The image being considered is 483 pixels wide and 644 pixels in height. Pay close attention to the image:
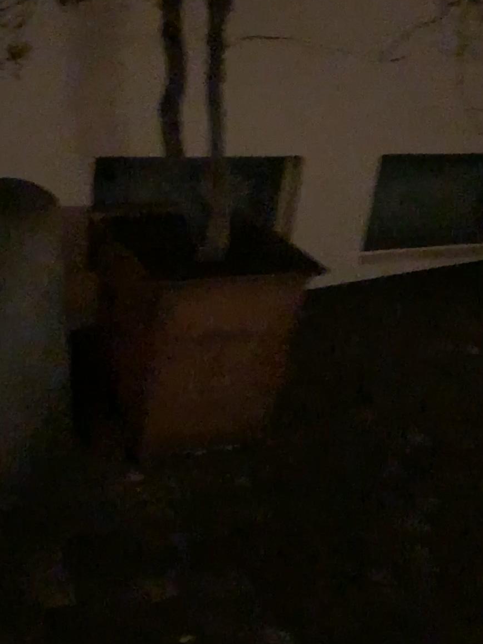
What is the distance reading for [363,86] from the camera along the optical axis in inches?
117

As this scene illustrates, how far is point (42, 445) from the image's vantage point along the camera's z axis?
235cm

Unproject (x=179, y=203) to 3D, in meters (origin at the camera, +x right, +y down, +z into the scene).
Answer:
(-0.19, -0.37, 2.74)

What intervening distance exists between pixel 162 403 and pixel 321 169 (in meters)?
1.17

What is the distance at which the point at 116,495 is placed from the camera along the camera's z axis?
2.35m

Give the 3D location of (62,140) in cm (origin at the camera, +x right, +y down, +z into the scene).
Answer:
(-52, -53, 253)

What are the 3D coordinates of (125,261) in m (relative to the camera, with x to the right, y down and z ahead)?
(-0.31, -0.16, 2.35)

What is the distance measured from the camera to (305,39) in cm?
274

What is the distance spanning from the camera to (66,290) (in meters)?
2.23

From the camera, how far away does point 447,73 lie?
3130mm

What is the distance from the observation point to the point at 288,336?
2.92 meters

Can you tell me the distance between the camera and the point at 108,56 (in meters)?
2.52

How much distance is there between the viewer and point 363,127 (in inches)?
121

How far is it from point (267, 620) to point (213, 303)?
0.75 meters
